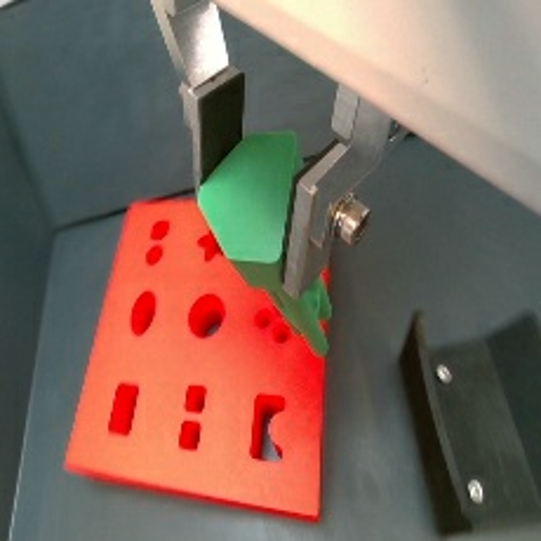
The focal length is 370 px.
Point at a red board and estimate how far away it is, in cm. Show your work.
Location: (191, 368)
Edges: (97, 331), (323, 374)
Apparent span = √((323 − 97)² + (374 − 331)²) = 230 px
True span ≈ 22.9 cm
Distance from the camera = focal length × true span / apparent span = 370 × 22.9 / 230 = 36.8 cm
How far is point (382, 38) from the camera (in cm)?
6.7
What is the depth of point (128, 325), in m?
0.38
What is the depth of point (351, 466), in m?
0.33
